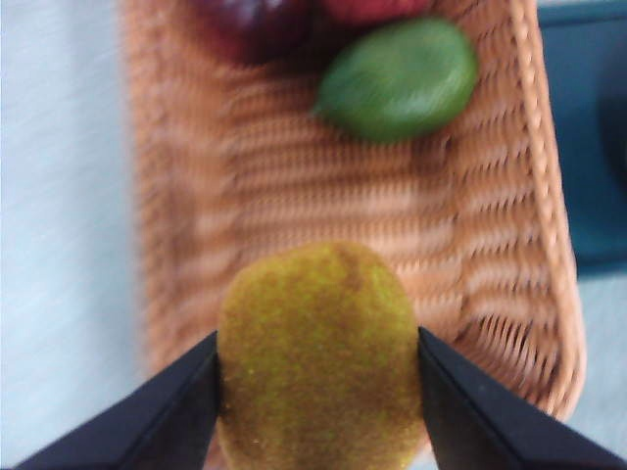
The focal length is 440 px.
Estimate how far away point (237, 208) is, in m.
0.263
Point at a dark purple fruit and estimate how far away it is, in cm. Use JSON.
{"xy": [253, 22], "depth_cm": 22.5}
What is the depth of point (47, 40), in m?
0.285
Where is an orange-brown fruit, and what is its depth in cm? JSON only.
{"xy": [320, 355], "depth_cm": 10.2}
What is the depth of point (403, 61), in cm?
21.8
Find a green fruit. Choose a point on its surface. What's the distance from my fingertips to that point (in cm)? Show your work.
Where the fingertips would meet: at (324, 342), depth ≈ 12.3 cm
Green fruit: at (399, 79), depth ≈ 21.9 cm
Ahead = object depth - fingertip depth = 21.9 - 12.3 = 9.6 cm
Right of the fingertips ≈ 3.7 cm
Down from the fingertips ≈ -10.6 cm
Total distance = √(ahead² + right² + down²) = √(9.6² + 3.7² + (-10.6)²) = 14.8 cm
